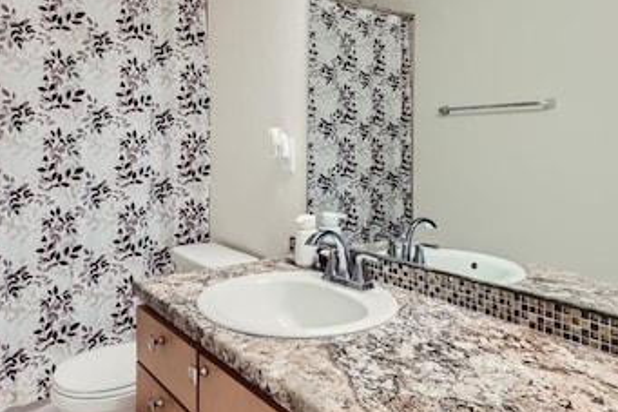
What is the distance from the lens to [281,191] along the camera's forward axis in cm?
184

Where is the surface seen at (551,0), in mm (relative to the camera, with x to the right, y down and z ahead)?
(540, -465, 1058)

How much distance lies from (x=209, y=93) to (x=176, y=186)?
48cm

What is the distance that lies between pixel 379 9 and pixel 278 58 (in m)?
0.50

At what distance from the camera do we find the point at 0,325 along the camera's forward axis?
1.83 meters

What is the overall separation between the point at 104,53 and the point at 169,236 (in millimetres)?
887

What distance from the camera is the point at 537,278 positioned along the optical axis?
114 cm

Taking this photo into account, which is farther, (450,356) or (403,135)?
(403,135)

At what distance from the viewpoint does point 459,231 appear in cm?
133

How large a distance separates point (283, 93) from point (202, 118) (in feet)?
2.09

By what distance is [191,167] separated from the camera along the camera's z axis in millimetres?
2254

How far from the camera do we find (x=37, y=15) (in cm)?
176

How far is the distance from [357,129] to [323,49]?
0.32m

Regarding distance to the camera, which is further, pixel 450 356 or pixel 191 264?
pixel 191 264

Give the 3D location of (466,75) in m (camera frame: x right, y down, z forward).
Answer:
(0.41, -0.35, 1.25)

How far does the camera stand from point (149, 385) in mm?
1321

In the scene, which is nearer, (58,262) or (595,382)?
(595,382)

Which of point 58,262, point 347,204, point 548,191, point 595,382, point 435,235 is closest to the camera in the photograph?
point 595,382

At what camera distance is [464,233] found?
131 cm

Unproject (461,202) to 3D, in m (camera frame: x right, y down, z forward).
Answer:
(0.41, -0.02, 1.32)

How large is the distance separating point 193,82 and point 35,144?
76 centimetres

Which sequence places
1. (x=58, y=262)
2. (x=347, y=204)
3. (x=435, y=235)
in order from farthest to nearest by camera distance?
(x=58, y=262) → (x=347, y=204) → (x=435, y=235)

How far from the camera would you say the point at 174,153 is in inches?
86.6
